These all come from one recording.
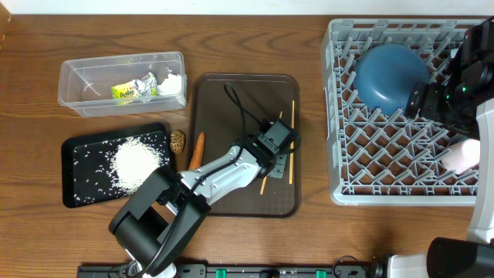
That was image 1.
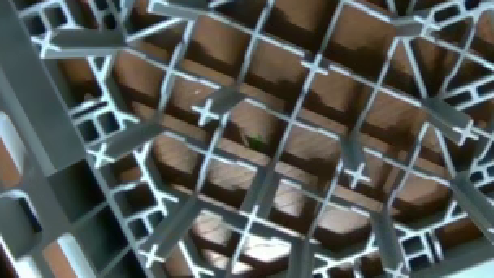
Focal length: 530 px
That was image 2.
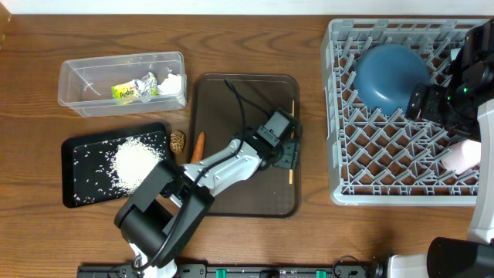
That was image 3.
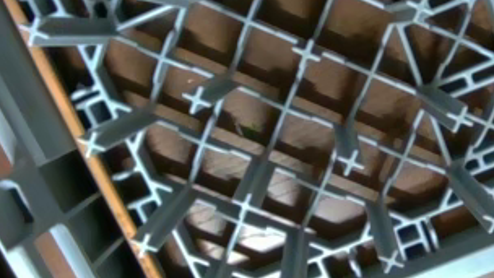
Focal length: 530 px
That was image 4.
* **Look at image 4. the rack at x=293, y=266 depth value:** 0.29 m
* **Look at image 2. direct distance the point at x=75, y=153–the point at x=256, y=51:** 0.12 m
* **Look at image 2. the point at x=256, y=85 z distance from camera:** 0.33 m
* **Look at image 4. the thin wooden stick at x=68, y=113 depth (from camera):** 0.33 m
